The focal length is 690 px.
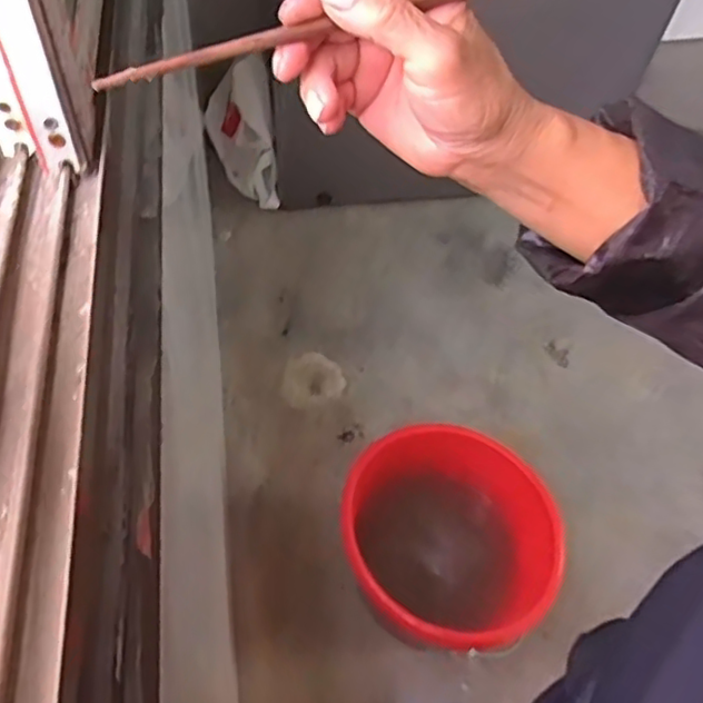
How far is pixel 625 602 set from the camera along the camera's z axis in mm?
1265

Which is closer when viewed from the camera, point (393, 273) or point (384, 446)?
point (384, 446)

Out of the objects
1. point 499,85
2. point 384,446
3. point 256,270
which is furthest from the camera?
point 256,270

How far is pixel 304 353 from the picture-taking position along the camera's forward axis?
1.439 meters

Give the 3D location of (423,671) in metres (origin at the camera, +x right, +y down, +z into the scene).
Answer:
(0.100, 0.489, 1.173)

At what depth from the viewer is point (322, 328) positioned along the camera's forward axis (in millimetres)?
1469

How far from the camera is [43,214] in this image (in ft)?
1.100

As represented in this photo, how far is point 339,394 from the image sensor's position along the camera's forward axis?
4.595 feet

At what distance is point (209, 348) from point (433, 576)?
23.51 inches

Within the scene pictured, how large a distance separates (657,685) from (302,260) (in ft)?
4.352

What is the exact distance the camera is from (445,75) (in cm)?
27.3

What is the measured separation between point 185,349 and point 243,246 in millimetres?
308

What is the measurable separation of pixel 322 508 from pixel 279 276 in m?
0.520

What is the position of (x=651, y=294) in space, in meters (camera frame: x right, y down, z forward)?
(0.138, -0.029, 0.347)

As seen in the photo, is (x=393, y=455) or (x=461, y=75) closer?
(x=461, y=75)

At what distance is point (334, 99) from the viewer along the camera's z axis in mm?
282

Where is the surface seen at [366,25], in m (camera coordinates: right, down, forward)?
(0.006, -0.132, 0.267)

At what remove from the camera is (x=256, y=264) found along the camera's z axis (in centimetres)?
152.6

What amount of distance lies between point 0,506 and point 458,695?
41.43 inches

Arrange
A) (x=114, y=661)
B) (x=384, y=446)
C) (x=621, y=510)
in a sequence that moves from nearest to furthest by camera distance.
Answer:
(x=114, y=661), (x=384, y=446), (x=621, y=510)

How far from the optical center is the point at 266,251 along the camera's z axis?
1.541 metres

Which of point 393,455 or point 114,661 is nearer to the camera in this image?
point 114,661

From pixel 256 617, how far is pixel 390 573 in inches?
9.01
